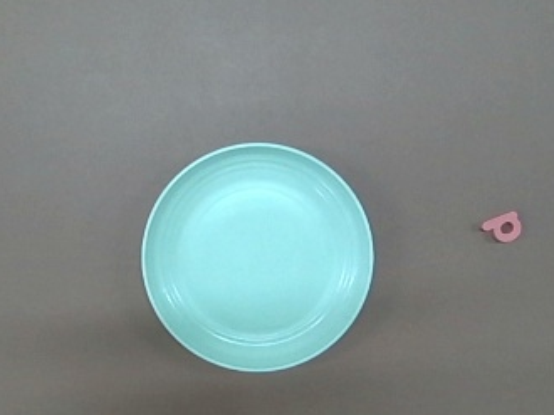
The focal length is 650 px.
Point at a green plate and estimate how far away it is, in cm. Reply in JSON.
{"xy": [257, 237], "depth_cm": 57.3}
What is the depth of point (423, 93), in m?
0.560
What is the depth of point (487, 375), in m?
0.596
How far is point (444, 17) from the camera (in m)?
0.550
